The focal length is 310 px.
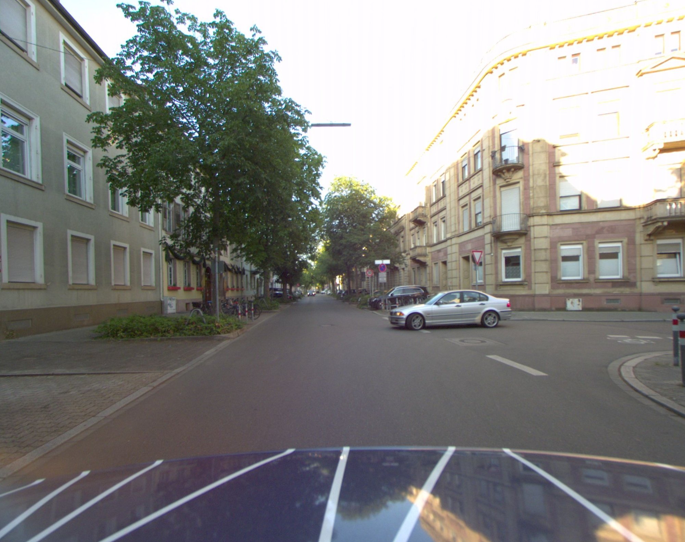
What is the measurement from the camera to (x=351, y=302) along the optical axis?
1366 inches

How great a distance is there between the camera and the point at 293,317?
19.1 meters

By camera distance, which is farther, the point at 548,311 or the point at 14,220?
the point at 548,311

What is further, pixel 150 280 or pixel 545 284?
pixel 150 280

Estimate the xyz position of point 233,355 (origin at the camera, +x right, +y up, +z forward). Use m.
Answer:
(-2.88, -2.25, 8.21)

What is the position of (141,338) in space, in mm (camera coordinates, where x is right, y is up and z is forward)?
(-6393, -2157, 9919)

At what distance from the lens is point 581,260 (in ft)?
52.6

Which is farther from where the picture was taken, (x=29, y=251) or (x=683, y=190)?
(x=683, y=190)

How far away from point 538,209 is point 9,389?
797 inches

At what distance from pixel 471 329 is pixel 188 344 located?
995 cm

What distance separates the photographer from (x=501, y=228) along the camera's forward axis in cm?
1765

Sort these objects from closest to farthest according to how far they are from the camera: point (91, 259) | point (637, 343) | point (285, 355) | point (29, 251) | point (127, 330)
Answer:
point (285, 355) < point (637, 343) < point (127, 330) < point (29, 251) < point (91, 259)

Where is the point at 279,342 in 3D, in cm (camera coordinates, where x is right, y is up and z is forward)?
(-200, -229, 983)

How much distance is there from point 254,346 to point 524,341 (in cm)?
788

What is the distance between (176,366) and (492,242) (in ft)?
56.3

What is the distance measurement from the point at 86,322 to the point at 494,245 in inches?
798

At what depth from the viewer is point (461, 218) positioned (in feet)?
72.9

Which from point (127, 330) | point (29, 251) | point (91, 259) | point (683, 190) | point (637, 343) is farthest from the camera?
point (683, 190)

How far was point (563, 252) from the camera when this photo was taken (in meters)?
16.2

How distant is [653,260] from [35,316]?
84.3 feet

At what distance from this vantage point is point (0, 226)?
966cm

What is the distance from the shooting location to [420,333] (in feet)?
35.4

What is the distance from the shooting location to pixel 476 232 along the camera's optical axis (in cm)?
2014
